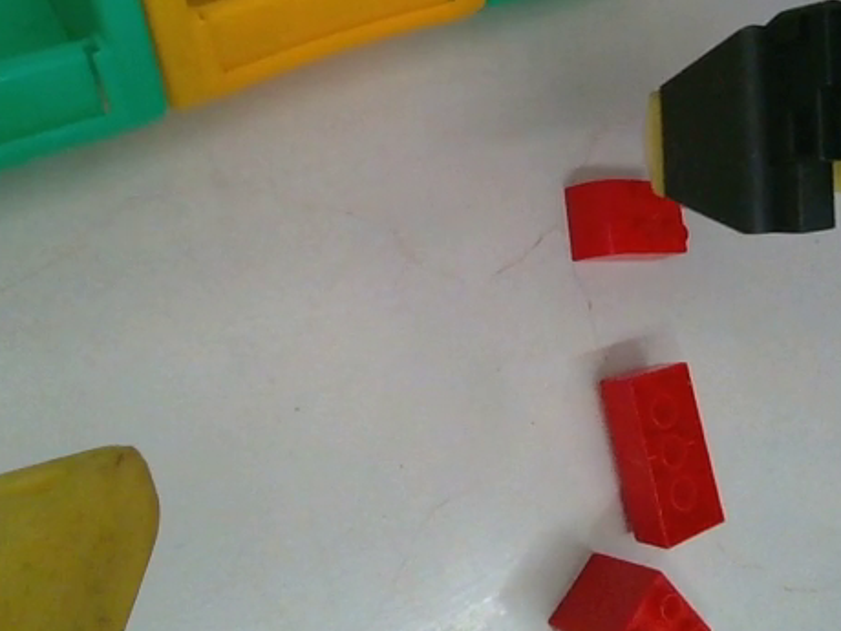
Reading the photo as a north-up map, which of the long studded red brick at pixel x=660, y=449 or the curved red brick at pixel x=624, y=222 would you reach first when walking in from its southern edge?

the long studded red brick

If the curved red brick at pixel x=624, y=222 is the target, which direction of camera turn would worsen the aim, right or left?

left

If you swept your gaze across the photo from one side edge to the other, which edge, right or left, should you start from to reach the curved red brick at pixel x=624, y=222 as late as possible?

left

